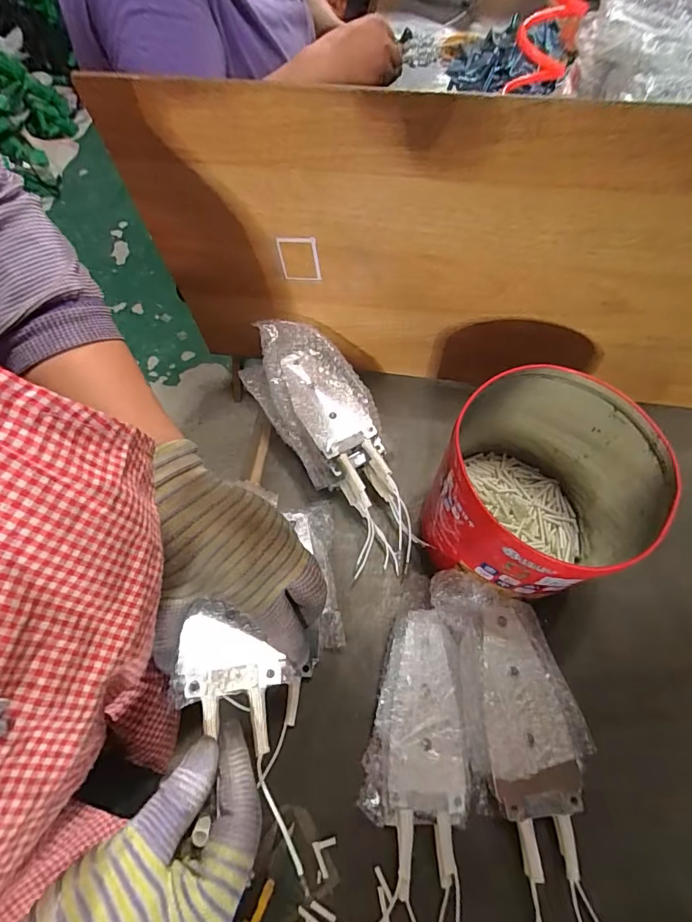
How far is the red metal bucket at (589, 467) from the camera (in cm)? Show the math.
Edges: (427, 496), (681, 494)
Physical size ≈ 21.0 cm
Size in pixels = √((681 - 427)² + (496 - 494)²) = 254 px
Focal length ≈ 440 px
Depth = focal length · physical size / size in pixels = 440 · 21.0 / 254 = 36.4 cm
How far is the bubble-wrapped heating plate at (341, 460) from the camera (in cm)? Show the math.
Edges: (262, 321), (405, 570)
Physical size ≈ 29.0 cm
Size in pixels = √((405 - 262)² + (570 - 321)²) = 287 px
Depth = focal length · physical size / size in pixels = 440 · 29.0 / 287 = 44.5 cm
